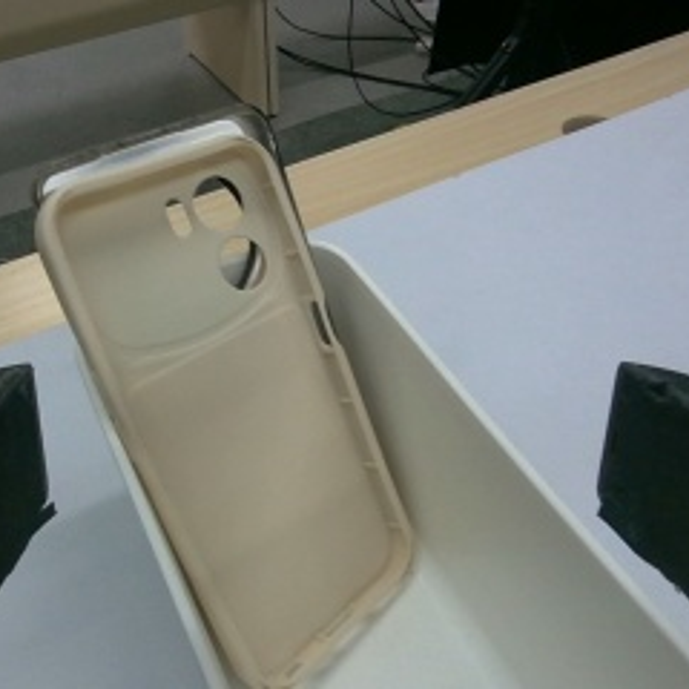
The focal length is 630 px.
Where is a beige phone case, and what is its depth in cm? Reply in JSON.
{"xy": [167, 233], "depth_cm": 19.3}
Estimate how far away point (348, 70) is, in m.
1.948
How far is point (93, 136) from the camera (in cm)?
181.8
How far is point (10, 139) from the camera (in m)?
1.830
